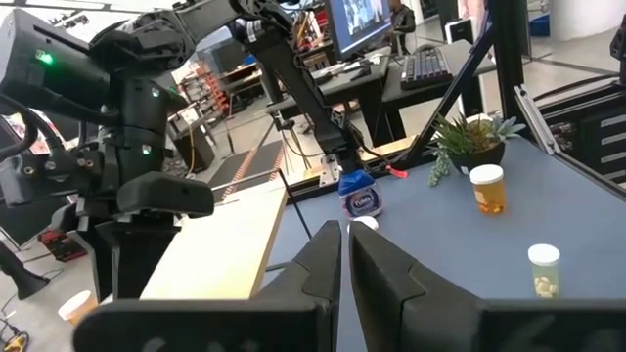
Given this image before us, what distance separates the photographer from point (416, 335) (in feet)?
0.172

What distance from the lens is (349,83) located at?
1.094 m

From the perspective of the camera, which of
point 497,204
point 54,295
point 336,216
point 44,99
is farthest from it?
point 54,295

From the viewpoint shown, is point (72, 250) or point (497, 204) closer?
point (497, 204)

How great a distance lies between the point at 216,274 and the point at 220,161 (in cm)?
377.2

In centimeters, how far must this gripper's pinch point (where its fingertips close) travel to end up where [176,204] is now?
16.4

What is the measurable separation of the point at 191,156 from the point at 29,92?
383.3 centimetres

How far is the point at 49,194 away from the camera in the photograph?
22.2cm

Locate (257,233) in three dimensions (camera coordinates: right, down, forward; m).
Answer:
(-0.074, 0.069, 0.403)

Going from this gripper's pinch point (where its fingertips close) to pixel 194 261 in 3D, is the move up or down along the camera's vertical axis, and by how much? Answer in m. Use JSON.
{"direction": "down", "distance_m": 0.085}

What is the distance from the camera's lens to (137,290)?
0.830 ft

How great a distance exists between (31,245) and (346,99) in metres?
4.394

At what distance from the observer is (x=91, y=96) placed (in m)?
0.256

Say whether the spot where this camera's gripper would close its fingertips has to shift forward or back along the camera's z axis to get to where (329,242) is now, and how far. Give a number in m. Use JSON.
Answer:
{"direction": "back", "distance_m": 0.024}

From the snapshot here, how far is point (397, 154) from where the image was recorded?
753 millimetres

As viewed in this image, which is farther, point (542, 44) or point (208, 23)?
point (542, 44)

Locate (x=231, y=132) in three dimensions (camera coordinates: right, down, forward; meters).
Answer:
(-1.225, -0.676, 4.589)

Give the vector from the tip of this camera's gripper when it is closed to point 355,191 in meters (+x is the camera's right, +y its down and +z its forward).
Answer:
(0.061, 0.003, 0.461)

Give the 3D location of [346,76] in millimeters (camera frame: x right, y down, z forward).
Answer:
(115, -382, 1180)

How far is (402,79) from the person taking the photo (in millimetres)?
1053

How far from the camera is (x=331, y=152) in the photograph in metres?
0.691

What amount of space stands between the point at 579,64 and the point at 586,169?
303.8cm

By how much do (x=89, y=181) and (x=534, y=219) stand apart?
20.87 inches

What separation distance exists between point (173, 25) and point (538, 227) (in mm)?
514

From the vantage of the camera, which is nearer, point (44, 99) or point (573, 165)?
point (44, 99)

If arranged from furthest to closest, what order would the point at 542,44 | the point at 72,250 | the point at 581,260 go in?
the point at 542,44 → the point at 72,250 → the point at 581,260

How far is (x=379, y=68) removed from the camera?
3.734 feet
